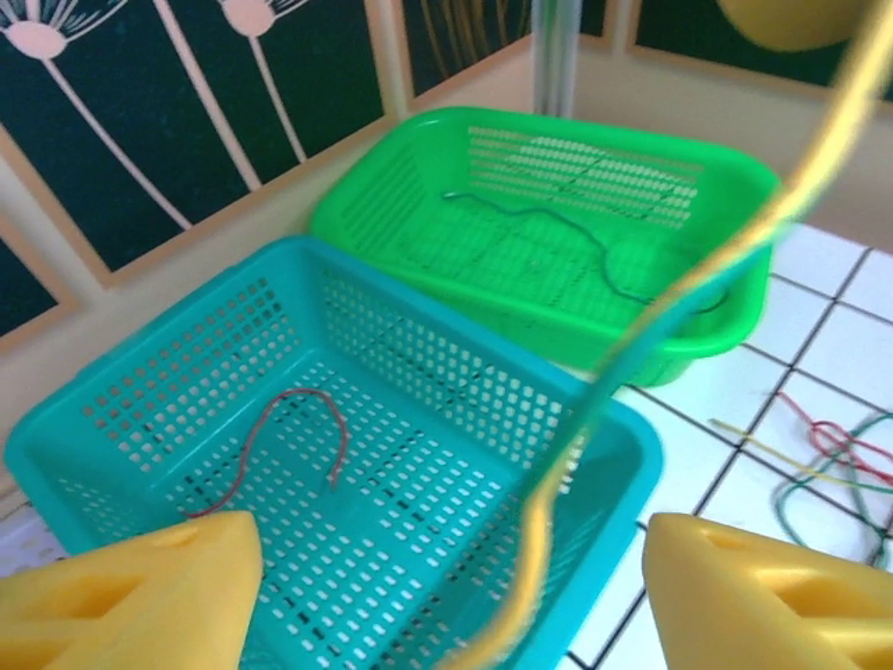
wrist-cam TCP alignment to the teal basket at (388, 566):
4.1 cm left / 23.8 cm down
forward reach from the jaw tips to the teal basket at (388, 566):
20.2 cm
